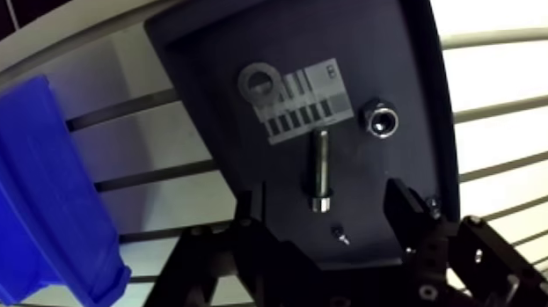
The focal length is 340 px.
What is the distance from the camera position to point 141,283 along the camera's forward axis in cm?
27.1

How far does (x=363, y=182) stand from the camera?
0.681 ft

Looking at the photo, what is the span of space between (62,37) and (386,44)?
184 millimetres

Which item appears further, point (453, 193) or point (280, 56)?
point (453, 193)

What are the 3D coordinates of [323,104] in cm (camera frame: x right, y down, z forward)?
(2.7, -2.7, 18.1)

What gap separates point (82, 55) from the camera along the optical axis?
0.170 meters

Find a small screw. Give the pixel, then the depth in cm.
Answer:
(340, 236), 22.3 cm

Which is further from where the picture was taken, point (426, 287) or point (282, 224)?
point (282, 224)

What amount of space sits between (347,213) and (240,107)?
100mm

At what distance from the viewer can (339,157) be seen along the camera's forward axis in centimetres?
19.8

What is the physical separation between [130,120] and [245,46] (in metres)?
0.086

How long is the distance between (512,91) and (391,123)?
98 millimetres

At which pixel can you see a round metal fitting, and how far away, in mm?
[382,120], 179 mm

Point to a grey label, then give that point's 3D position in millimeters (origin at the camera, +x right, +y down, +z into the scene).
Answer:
(293, 98), at (10, -30, 179)

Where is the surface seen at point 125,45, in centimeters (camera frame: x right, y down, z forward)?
(-8.3, -6.1, 16.9)

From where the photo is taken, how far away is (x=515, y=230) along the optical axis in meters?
0.247

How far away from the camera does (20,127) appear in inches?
5.76

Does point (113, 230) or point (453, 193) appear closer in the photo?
point (453, 193)

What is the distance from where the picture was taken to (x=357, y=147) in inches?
7.67

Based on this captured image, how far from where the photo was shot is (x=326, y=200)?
0.198 meters
